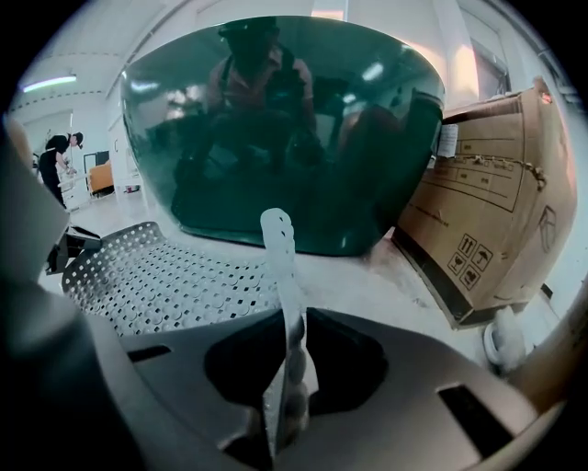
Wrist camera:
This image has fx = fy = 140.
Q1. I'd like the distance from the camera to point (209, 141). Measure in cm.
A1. approx. 23.8 centimeters

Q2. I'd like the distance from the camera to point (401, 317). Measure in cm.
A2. approx. 22.8 centimeters

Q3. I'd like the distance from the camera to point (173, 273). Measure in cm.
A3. approx. 26.5 centimeters

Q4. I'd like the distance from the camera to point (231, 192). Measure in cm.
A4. approx. 31.5 centimeters

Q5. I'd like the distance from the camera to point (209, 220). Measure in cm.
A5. approx. 37.3 centimeters

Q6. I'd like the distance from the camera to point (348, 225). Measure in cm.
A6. approx. 34.6 centimeters

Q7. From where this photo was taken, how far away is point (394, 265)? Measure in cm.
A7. approx. 38.9 centimeters

